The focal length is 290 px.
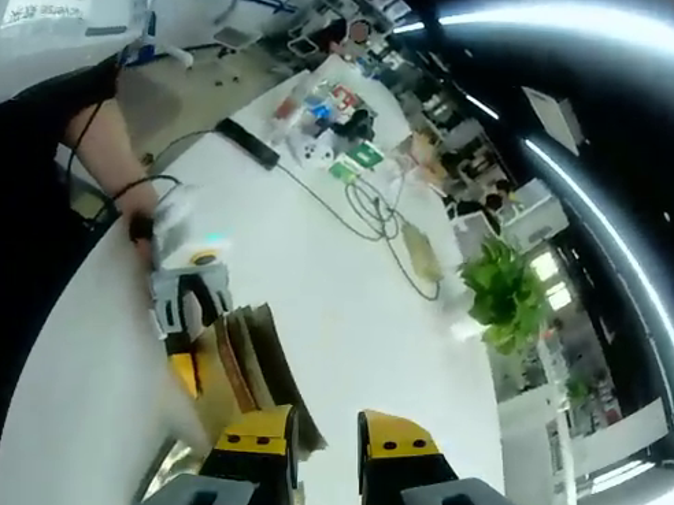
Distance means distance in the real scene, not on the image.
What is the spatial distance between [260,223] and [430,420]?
0.543m

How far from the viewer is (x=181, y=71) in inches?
76.70

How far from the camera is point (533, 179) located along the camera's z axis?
4.658 m

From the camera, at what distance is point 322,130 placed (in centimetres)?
84.2

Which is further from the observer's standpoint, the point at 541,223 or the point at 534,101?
the point at 541,223

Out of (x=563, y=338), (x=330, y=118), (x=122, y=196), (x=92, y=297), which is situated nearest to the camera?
(x=92, y=297)

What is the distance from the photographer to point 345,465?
0.346 m

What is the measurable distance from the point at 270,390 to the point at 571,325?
6073 millimetres

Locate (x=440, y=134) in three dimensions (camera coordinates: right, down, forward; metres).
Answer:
(2.163, -2.511, 5.519)

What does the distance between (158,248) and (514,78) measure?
195.11 inches

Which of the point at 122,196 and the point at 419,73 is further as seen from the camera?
the point at 419,73

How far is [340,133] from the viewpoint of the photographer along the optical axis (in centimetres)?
104.7

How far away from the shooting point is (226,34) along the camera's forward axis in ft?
6.364

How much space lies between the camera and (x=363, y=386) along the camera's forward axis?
18.26 inches

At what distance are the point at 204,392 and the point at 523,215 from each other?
5.900 meters

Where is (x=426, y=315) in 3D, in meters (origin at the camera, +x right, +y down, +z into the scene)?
(0.253, 0.175, 0.779)

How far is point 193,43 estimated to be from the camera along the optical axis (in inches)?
84.98

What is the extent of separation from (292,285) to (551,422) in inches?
121.40

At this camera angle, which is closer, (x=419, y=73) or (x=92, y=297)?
(x=92, y=297)

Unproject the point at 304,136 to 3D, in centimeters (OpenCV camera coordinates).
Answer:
(-8.6, -31.5, 73.8)

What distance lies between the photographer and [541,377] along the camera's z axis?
2702 millimetres

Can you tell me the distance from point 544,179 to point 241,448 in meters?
6.135

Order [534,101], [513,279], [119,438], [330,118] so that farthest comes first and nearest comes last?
1. [534,101]
2. [330,118]
3. [513,279]
4. [119,438]
